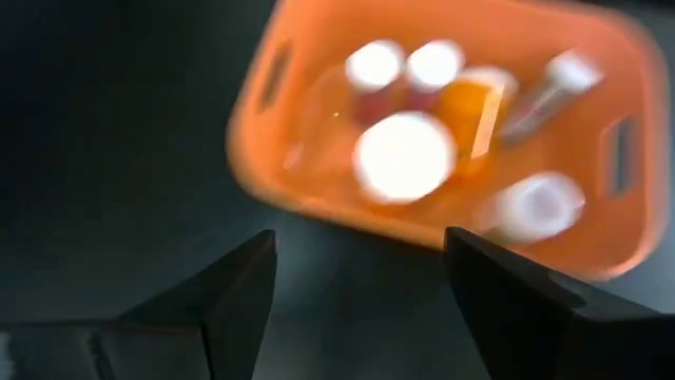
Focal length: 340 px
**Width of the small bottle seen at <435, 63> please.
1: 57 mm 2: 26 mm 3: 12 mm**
2

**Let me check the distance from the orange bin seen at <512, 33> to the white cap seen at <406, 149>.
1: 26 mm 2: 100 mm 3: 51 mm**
2

